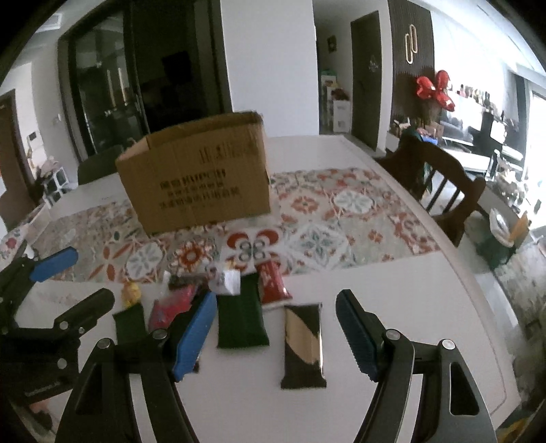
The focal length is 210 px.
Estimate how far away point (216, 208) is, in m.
0.323
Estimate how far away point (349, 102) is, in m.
2.834
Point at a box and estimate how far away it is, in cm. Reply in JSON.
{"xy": [198, 172], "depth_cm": 27.6}
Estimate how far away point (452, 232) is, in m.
0.366
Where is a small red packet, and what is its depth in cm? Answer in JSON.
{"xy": [273, 294], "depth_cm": 21.9}
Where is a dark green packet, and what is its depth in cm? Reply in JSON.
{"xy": [241, 328], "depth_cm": 19.4}
